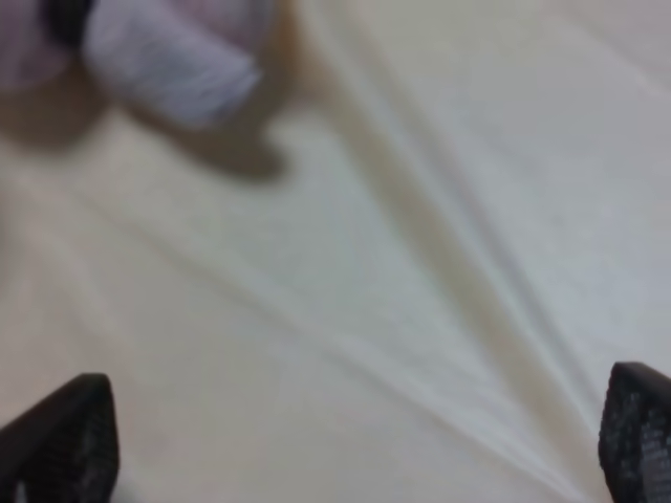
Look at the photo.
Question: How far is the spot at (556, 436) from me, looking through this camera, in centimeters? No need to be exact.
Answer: 40 centimeters

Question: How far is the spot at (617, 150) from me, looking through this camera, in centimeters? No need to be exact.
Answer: 42 centimeters

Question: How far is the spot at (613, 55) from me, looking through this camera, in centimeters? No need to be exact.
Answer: 42 centimeters

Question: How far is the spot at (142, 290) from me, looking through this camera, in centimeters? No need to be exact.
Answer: 34 centimeters

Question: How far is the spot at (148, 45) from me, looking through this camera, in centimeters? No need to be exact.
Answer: 28 centimeters

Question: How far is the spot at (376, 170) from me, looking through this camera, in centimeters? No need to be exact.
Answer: 37 centimeters

